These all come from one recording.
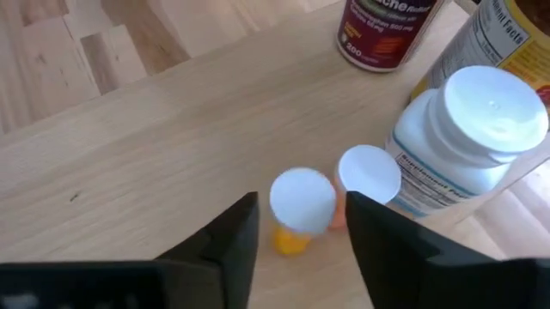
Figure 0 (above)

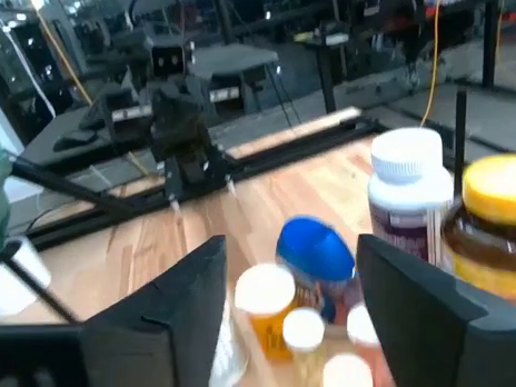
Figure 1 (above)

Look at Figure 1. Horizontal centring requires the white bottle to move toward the left.
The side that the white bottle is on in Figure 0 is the right.
